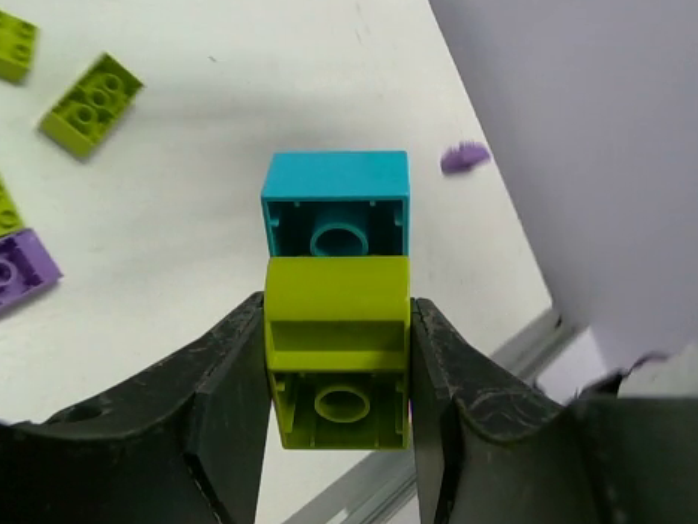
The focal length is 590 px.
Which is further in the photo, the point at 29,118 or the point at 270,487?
the point at 270,487

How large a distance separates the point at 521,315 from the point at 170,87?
467mm

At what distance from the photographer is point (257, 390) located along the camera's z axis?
0.118 metres

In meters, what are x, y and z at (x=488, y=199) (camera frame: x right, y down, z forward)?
(0.173, -0.078, 0.719)

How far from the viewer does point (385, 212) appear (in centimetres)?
13.0

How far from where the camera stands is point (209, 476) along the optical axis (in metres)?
0.083

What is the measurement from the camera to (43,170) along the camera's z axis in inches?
13.79

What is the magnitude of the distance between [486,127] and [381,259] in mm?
734

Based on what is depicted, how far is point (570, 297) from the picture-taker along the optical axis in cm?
80.3

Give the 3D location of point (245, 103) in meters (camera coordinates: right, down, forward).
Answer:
(-0.085, -0.130, 0.479)

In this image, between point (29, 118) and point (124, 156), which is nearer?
point (29, 118)

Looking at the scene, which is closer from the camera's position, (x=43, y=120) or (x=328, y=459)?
(x=43, y=120)

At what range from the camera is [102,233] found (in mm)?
365

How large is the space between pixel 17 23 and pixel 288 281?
315mm

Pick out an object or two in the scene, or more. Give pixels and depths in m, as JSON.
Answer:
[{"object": "teal-blue lego", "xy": [337, 205], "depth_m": 0.132}, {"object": "small purple scrap", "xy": [464, 156], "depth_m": 0.664}, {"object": "lime-green lego", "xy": [337, 309], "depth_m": 0.126}]

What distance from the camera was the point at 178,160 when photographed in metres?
0.418

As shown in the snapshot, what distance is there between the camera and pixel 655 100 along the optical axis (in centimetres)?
67.9

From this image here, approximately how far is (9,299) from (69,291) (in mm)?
42
